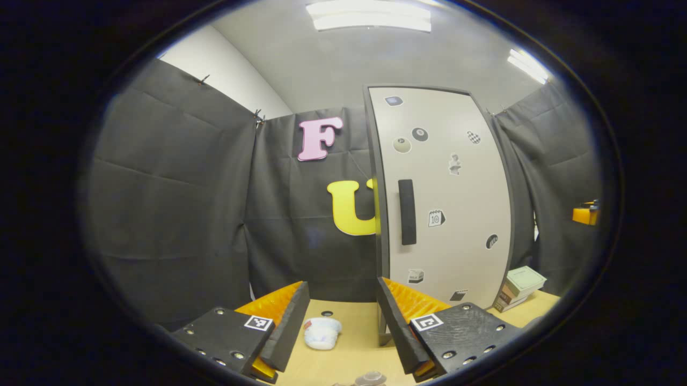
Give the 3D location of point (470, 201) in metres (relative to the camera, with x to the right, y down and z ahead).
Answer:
(0.309, 0.018, 0.330)

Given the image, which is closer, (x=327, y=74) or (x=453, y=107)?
(x=453, y=107)

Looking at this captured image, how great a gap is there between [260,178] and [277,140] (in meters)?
0.330

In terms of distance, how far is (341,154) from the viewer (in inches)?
39.65

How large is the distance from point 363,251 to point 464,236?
0.598 meters

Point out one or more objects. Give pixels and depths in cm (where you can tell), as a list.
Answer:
- wooden table (349,343)
- dark vertical handle (408,212): 33.7 cm
- cabinet (440,198): 34.8 cm

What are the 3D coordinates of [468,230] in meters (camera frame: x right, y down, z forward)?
(0.299, 0.095, 0.319)

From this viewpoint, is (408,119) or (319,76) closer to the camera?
(408,119)

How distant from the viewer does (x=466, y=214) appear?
327 millimetres

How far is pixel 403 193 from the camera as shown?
345mm

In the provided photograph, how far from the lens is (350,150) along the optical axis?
1.006m

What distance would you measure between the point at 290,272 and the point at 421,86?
1174 mm

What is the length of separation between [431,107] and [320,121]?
2.801ft

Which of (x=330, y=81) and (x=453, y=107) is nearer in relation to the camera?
(x=453, y=107)

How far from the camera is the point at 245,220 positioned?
0.935 meters

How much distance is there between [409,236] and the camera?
329 millimetres

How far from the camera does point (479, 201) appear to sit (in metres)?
0.324

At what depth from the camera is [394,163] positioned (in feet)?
1.273
